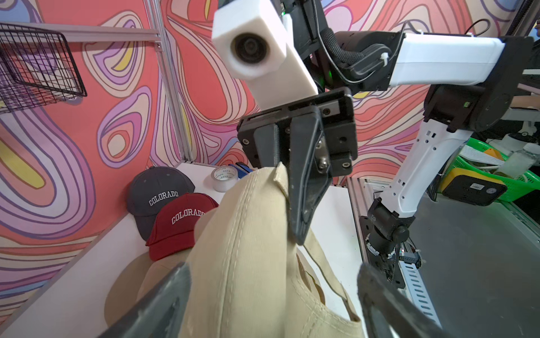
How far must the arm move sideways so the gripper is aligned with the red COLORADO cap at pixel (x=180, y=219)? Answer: Probably 22.3 cm left.
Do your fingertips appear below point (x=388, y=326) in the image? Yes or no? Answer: No.
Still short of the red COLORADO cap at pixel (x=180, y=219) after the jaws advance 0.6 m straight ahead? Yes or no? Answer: no
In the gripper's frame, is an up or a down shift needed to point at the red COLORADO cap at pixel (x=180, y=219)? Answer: Go down.
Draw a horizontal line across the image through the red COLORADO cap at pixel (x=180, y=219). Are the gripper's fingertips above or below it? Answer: The gripper's fingertips appear below the red COLORADO cap at pixel (x=180, y=219) in the image.
